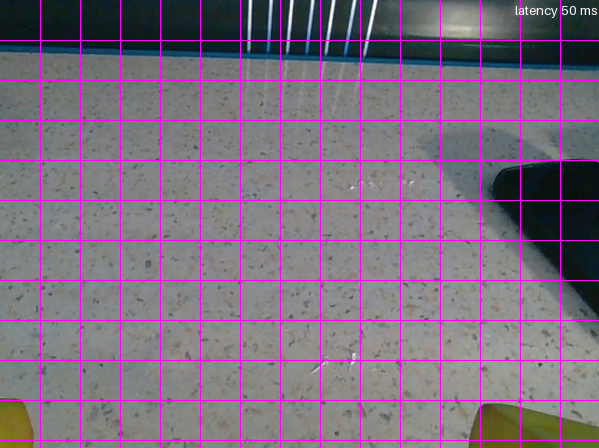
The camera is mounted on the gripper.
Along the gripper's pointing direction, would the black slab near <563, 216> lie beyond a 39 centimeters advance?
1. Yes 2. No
2.
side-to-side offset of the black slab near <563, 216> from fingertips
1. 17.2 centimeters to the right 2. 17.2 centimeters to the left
1.
